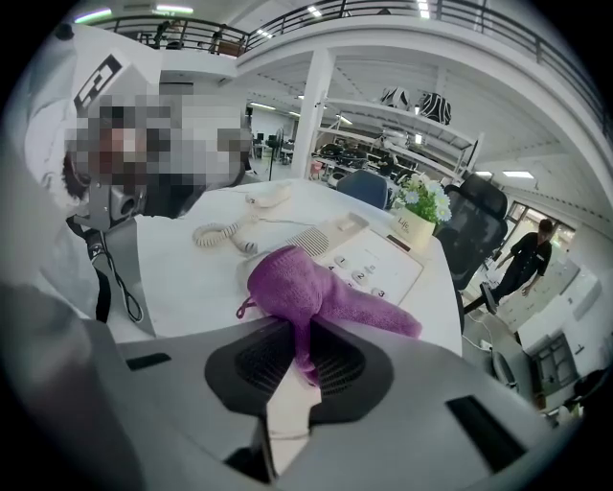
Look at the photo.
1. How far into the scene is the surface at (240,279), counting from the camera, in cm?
17.4 centimeters.
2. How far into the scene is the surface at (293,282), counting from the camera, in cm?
10.7 centimeters.
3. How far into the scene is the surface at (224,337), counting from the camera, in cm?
6.3 centimeters.
